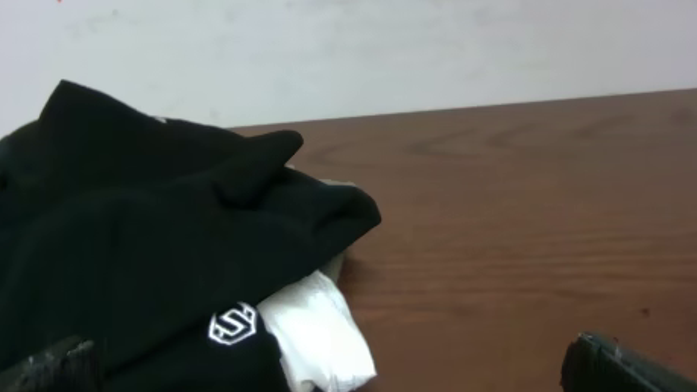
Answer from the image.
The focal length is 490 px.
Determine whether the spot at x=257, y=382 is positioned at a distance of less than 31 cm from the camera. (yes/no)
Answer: yes
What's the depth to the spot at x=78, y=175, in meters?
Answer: Around 0.206 m.
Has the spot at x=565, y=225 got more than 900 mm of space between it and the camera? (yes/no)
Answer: no
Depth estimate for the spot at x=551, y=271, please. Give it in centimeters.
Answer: I'd say 37.3 cm.
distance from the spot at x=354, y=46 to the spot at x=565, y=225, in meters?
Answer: My estimate is 0.315 m.
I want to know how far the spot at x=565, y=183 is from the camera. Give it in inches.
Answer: Roughly 19.0 in from the viewpoint.
